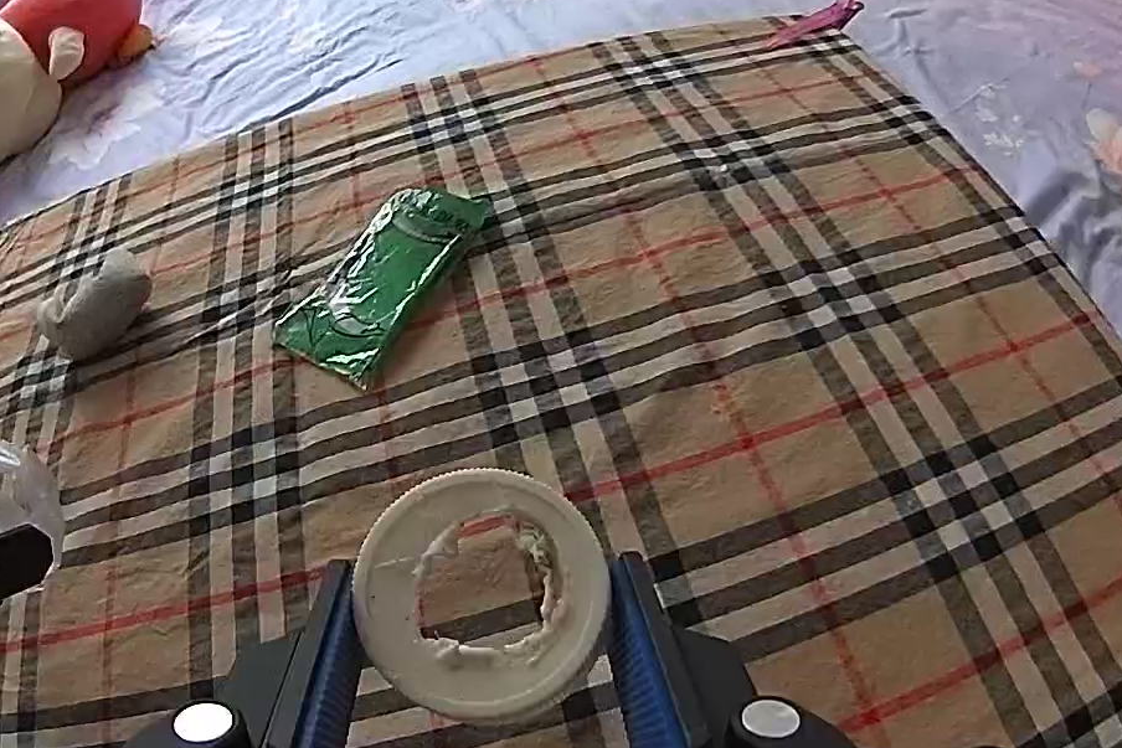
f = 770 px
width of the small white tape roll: 3.8 centimetres.
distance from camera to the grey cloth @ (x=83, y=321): 28.3 centimetres.
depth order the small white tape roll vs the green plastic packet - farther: The green plastic packet.
